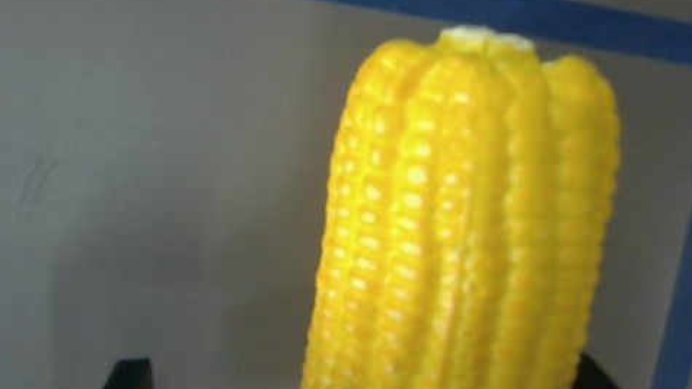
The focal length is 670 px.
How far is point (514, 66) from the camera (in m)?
0.112
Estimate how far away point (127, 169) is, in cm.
15.0
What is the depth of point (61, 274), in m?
0.151
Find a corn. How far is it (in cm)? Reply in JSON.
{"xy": [471, 187], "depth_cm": 10.5}
